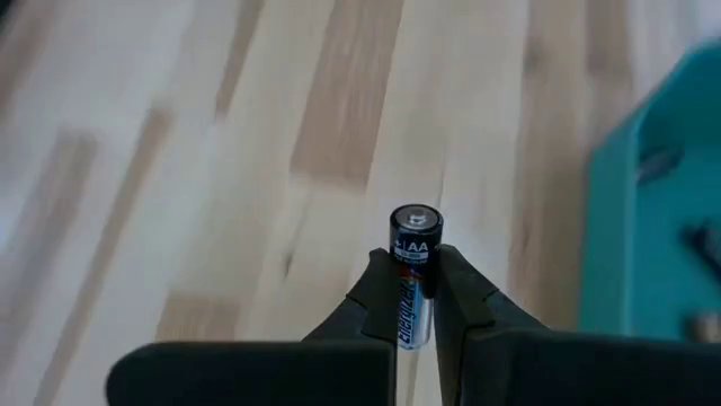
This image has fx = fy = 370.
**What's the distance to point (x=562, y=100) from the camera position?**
24.1 cm

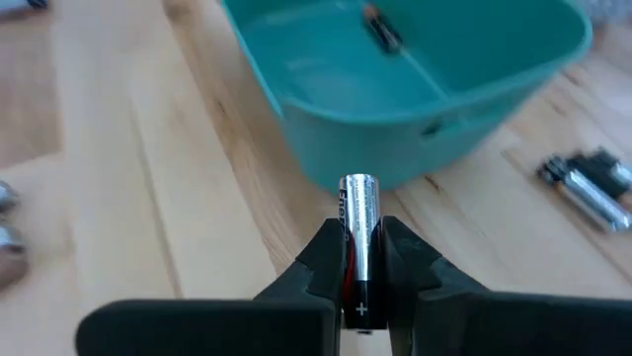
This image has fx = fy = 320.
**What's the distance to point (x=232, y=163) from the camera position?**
19.1 cm

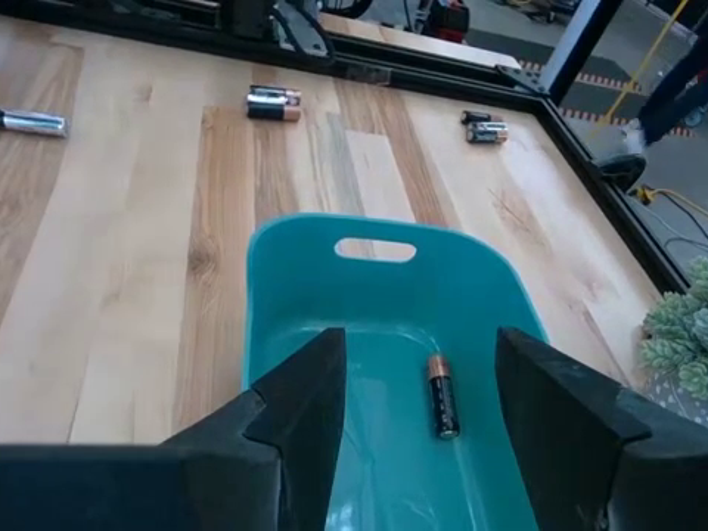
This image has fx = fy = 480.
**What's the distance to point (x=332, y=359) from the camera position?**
8.9 cm

